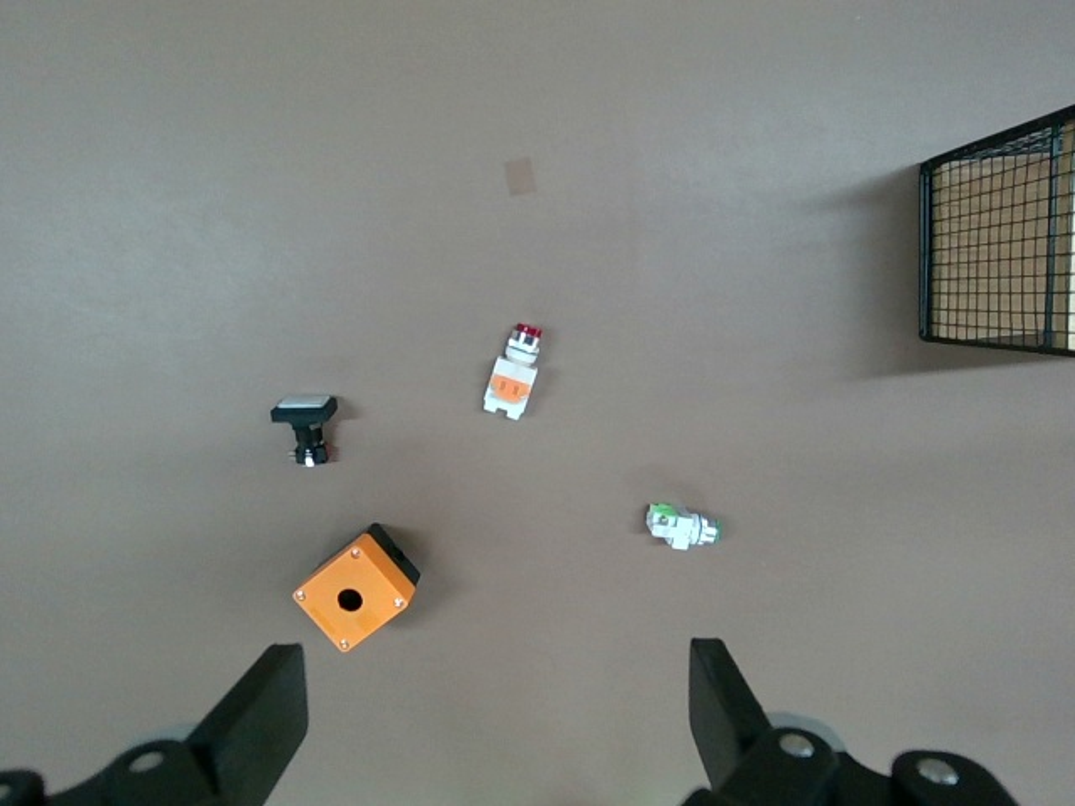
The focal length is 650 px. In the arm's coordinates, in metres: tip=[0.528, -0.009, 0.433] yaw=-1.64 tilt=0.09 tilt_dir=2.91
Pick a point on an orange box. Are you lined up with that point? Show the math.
Orange box: pixel (363, 586)
Where the gripper would land: (539, 391)
Offset right in the image ≈ -0.153 m
Offset up in the image ≈ -0.159 m
Image right, in the arm's axes = (cos(yaw), sin(yaw)) = (cos(-1.64), sin(-1.64)) = (-0.069, -0.998)
Image up, in the arm's axes = (-sin(yaw), cos(yaw)) = (0.998, -0.069)
Move = offset right * image right + offset up * image up = -0.153 * (-0.069, -0.998) + (-0.159) * (0.998, -0.069) = (-0.148, 0.164) m
Target = tip + move = (0.528, -0.009) + (-0.148, 0.164) = (0.380, 0.155) m
Distance to move = sqrt((-0.148)^2 + 0.164^2) = 0.221 m
Lined up (within 0.02 m)? 0.221 >= 0.02, so no
